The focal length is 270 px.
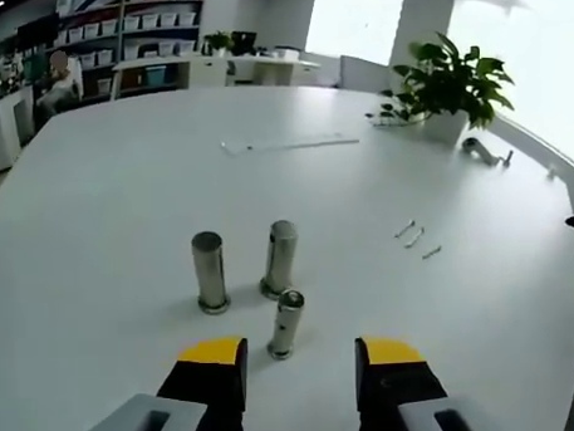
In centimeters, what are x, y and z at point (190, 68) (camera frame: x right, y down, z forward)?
(-98.4, -148.3, 226.3)

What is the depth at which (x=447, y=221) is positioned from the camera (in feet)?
1.114

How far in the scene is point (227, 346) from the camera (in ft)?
0.320

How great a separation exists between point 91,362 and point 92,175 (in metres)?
0.295

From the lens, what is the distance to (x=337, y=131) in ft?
1.916

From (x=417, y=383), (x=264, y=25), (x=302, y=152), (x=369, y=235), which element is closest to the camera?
(x=417, y=383)

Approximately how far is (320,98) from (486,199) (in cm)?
66.3

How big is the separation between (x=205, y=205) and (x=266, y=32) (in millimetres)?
5559

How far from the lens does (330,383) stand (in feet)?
0.499

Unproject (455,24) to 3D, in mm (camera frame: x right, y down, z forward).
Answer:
(1602, -1879, 1684)

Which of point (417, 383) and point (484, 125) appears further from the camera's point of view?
point (484, 125)

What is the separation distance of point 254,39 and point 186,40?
5.696 ft

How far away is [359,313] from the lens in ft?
0.665

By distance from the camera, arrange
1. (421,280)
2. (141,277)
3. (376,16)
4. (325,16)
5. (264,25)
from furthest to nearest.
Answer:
(264,25) → (325,16) → (376,16) → (421,280) → (141,277)

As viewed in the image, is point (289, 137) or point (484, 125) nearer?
point (289, 137)

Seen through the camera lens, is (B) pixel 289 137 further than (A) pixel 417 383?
Yes

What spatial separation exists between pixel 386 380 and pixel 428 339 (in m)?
0.150

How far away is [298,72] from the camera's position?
284.3 cm

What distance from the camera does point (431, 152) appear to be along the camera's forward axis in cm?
59.8

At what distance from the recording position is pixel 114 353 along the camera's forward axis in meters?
0.141

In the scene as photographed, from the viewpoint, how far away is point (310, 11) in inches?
132.85

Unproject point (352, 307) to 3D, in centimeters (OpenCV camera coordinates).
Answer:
(5.4, 7.6, 20.8)

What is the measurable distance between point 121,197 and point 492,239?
1.736 ft
